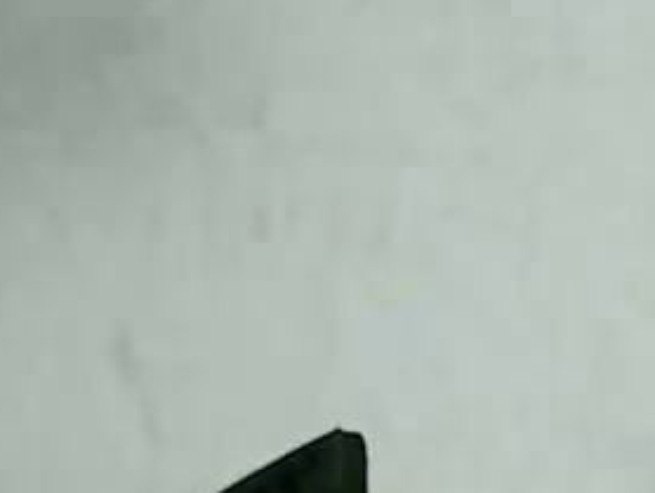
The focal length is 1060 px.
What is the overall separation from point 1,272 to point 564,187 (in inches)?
5.28

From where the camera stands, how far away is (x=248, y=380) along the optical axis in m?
0.252

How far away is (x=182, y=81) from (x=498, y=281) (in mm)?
89

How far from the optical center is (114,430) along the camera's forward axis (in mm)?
250

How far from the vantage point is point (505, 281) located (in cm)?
25.6

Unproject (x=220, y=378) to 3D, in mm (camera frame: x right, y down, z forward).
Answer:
(-25, 31, 252)

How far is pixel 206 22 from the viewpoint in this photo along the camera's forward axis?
25.8 centimetres

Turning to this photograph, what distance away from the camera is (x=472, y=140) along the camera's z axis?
0.258 m

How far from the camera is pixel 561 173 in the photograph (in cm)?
25.8

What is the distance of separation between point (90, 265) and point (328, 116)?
0.066m

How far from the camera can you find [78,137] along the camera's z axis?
10.02 inches

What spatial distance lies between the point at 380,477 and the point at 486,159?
0.266 feet

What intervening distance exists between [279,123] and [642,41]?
92 millimetres

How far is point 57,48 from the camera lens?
256 millimetres

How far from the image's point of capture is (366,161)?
10.10 inches

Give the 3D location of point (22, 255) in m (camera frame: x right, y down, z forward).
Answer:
(-0.070, 0.002, 0.252)

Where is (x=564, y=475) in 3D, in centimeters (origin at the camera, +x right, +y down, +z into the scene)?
(5.8, 5.6, 25.3)

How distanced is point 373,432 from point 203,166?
0.075 m
